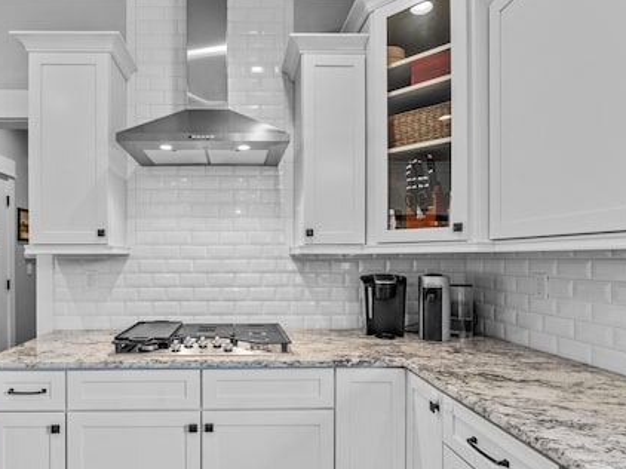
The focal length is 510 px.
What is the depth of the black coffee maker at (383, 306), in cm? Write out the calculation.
Edges: (383, 273), (383, 338)
True size ≈ 31.7 cm
Apparent size = 338 - 273 = 65 px
Depth = focal length × true size / apparent size = 510 × 31.7 / 65 = 248.7 cm
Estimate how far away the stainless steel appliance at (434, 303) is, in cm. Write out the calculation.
Edges: (434, 273), (434, 341)
True size ≈ 31.8 cm
Apparent size = 341 - 273 = 68 px
Depth = focal length × true size / apparent size = 510 × 31.8 / 68 = 238.5 cm
